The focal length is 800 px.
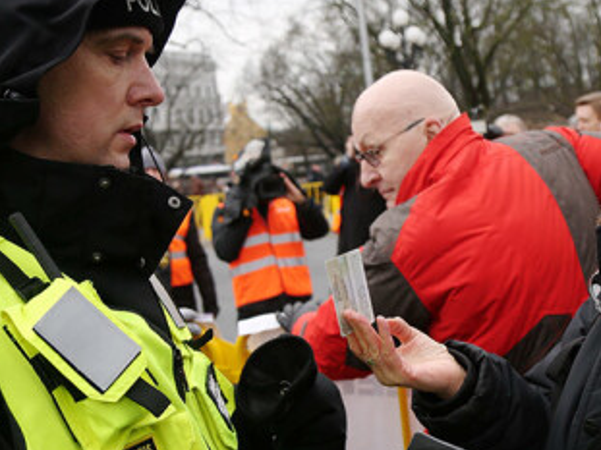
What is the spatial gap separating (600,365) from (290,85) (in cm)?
4412

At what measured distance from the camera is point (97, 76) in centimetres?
169

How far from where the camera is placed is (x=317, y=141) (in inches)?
1713

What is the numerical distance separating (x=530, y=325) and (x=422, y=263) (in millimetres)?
414

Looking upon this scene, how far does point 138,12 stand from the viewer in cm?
171

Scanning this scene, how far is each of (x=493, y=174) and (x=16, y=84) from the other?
164 cm

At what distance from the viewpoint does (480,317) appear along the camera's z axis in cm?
252

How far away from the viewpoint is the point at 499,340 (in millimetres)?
2525

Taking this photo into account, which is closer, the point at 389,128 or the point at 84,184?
the point at 84,184

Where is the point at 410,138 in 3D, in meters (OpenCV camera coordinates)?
(0.41, -0.32, 2.98)

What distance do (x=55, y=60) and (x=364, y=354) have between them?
96 cm

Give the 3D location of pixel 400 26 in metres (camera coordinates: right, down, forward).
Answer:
(2.63, -5.14, 20.92)

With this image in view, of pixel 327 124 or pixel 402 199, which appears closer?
pixel 402 199

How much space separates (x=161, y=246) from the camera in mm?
1780

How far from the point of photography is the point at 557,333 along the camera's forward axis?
102 inches

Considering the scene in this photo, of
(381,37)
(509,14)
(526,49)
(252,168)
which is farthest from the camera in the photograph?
(526,49)

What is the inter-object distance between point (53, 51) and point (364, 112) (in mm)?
1723

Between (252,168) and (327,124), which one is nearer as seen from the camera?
(252,168)

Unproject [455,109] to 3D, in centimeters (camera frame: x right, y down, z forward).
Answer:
(58, -43, 300)

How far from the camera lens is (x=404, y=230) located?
2.54 meters

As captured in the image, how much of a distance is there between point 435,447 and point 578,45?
39210 mm

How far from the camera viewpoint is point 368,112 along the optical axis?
308 cm

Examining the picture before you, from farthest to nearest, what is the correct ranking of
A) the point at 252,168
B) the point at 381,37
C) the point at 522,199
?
the point at 381,37 > the point at 252,168 > the point at 522,199
